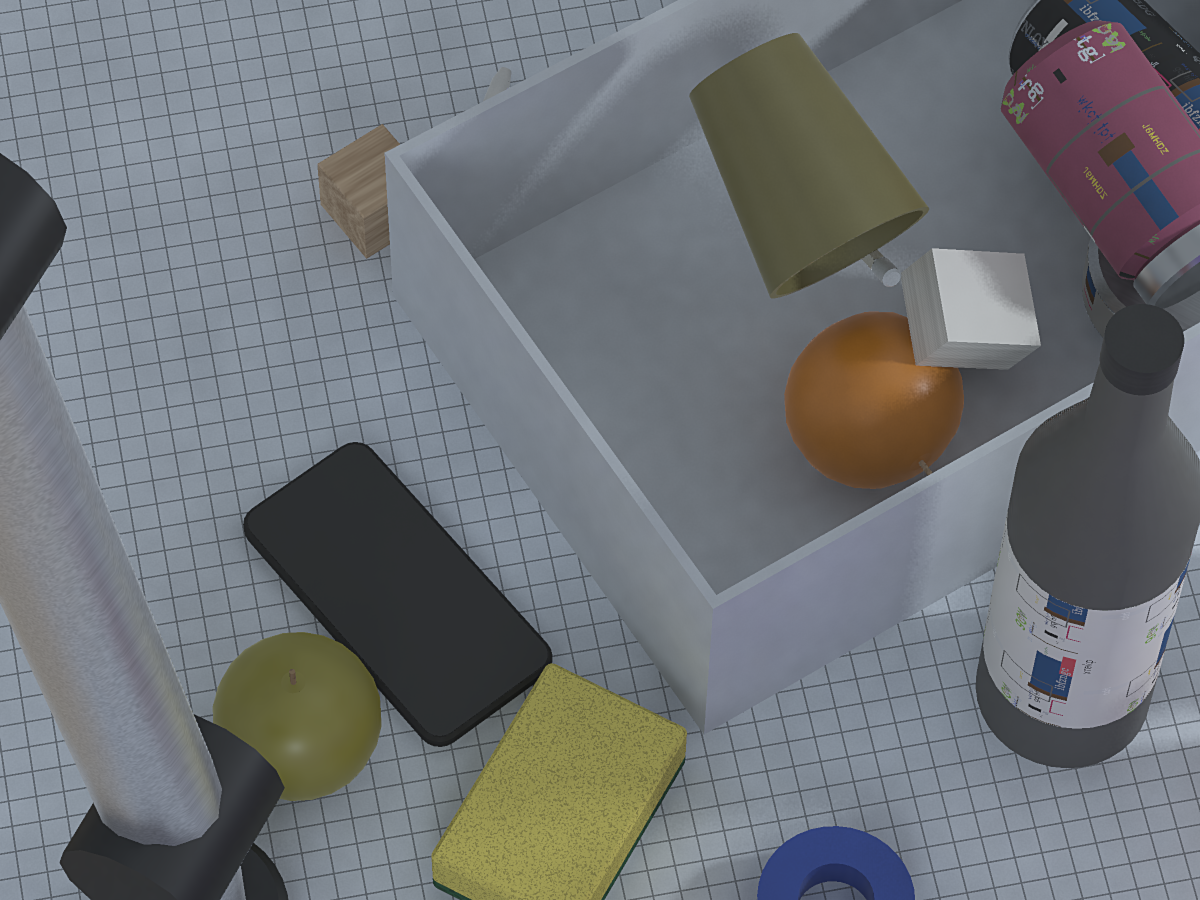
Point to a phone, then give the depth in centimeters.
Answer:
(398, 593), 194.0 centimeters

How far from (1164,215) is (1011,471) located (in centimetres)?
12.6

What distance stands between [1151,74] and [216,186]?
439 mm

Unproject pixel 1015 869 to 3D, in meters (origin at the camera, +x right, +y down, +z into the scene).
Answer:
(0.177, 0.178, 1.889)

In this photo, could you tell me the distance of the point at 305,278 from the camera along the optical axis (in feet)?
6.649

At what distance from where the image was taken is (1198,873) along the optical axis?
1889 millimetres

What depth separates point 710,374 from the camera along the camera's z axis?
2001 millimetres

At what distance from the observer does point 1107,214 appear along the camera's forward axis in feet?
6.216

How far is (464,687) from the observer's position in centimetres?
191.8

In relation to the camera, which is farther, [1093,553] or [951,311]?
[951,311]

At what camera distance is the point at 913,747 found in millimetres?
1916

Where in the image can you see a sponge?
(560,796)

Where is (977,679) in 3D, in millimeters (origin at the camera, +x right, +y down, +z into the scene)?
(163, 99, 1922)

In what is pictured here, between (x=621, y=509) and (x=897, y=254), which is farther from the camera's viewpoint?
(x=897, y=254)

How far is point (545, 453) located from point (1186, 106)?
32.1cm

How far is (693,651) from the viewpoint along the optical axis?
1869 millimetres

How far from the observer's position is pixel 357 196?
78.95 inches

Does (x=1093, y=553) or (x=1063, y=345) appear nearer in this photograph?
(x=1093, y=553)

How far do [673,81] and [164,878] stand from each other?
480 mm
